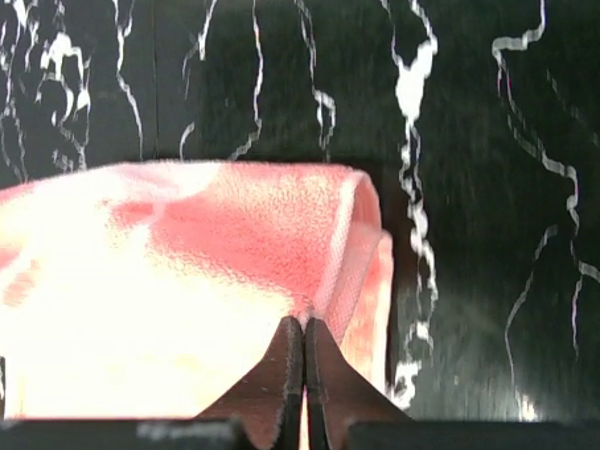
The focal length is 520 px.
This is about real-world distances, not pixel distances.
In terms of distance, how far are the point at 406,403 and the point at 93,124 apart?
21.0cm

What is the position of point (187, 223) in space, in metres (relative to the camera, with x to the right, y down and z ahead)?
(-0.044, 0.000, 0.204)

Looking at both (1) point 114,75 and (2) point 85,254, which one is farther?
(1) point 114,75

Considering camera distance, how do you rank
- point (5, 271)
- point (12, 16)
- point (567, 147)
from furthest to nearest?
point (12, 16)
point (5, 271)
point (567, 147)

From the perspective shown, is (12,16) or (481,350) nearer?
(481,350)

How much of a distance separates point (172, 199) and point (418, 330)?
0.377 feet

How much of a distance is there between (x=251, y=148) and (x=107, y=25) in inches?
4.04

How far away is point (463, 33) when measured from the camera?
193 millimetres

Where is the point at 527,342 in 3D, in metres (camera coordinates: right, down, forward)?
(0.087, 0.045, 0.192)

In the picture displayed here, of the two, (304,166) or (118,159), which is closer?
(304,166)

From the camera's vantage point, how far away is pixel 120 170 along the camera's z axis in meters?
0.234

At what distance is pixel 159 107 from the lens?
0.257m

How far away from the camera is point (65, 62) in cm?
28.1

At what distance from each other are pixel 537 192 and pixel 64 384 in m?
0.264

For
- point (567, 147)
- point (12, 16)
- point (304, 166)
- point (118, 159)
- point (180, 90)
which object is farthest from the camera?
point (12, 16)

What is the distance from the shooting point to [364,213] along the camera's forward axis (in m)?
0.194

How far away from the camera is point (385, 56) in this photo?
206mm

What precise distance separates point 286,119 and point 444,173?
7.2cm

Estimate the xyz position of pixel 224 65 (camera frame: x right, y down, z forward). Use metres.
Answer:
(-0.034, -0.071, 0.239)

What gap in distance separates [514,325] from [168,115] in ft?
0.598

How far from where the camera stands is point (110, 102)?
0.270 meters

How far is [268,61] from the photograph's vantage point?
22.9cm

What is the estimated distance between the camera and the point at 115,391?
268 mm
